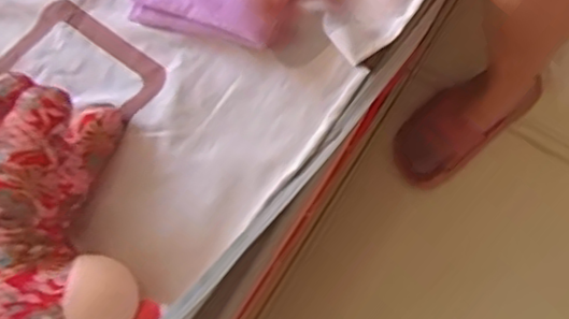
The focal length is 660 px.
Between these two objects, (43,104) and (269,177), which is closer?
(43,104)

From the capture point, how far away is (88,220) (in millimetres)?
702

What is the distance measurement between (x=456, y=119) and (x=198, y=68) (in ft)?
1.279

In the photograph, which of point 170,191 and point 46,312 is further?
point 170,191

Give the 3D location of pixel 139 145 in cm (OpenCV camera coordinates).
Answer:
(-14.6, -1.7, 72.3)

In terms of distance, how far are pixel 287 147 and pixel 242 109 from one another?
6.7 cm

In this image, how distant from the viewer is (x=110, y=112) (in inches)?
28.01

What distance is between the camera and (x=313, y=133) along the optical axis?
2.277 feet

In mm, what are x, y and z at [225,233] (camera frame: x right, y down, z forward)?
(-54, 70, 679)

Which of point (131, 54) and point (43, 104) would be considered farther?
point (131, 54)

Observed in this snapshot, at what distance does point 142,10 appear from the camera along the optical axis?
2.441ft

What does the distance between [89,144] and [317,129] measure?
0.730 feet

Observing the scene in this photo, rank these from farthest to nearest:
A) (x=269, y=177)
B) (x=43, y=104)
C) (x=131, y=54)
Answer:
(x=131, y=54), (x=269, y=177), (x=43, y=104)

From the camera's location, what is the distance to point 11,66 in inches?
30.13

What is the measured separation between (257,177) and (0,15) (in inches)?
13.91

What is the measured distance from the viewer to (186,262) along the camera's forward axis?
2.206 ft

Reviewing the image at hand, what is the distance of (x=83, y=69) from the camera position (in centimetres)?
76.2

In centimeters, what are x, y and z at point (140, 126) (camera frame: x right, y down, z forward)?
(-14.6, -3.8, 72.7)

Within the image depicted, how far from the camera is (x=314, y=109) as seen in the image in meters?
0.704

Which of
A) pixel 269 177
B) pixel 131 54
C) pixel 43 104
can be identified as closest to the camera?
pixel 43 104

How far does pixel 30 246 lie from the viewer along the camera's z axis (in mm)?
645

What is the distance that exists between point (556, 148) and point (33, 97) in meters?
0.799

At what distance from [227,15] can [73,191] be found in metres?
0.226
